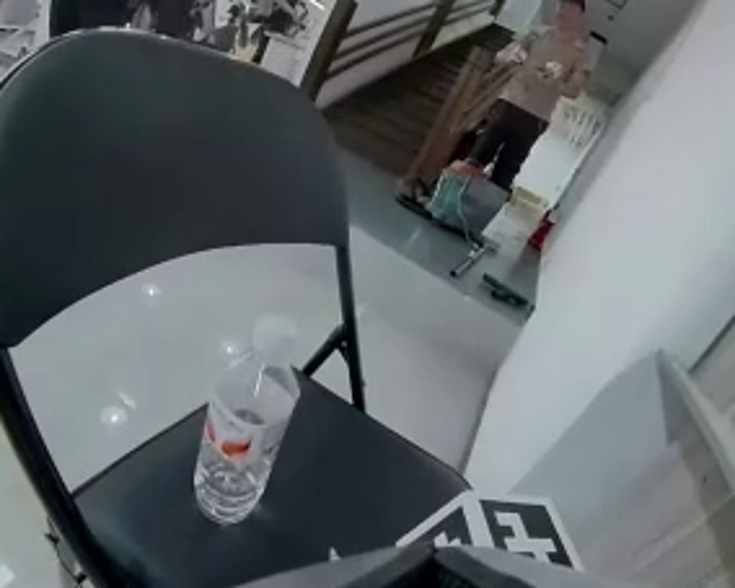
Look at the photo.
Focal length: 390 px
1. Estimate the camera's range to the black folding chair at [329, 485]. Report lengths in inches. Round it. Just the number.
18
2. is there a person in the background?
yes, someone is standing there
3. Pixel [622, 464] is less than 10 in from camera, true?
no
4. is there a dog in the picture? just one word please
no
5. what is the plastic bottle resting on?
the bottle is on the seat of the black chair.
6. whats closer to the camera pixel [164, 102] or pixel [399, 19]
pixel [164, 102]
